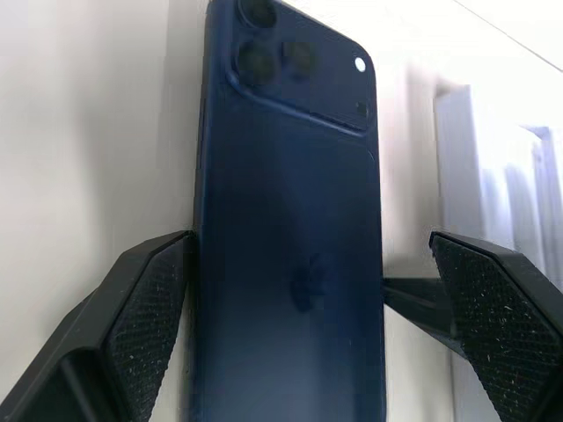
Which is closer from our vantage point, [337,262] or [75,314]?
[75,314]

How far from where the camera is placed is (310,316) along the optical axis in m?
0.111

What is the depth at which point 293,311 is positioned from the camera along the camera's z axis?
4.24 inches

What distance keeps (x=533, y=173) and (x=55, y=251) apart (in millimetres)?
296

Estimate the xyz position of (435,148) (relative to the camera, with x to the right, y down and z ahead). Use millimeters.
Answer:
(90, -38, 202)

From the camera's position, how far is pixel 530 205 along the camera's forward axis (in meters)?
0.242

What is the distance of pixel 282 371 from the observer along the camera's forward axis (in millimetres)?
104

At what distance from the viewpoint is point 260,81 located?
0.108 m

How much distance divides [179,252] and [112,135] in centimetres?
4.2

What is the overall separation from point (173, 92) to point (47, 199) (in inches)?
1.93

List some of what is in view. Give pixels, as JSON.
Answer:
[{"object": "dark navy phone", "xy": [290, 221]}]

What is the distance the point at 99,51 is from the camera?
99 mm

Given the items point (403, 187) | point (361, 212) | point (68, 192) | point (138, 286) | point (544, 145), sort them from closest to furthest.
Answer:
point (138, 286)
point (68, 192)
point (361, 212)
point (403, 187)
point (544, 145)

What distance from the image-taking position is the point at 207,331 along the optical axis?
91 mm

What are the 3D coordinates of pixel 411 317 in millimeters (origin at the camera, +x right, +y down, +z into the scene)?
(50, 41, 132)

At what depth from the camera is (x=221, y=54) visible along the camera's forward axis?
0.329 feet

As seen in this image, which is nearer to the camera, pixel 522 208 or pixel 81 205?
pixel 81 205

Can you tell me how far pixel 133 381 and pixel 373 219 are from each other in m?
0.098
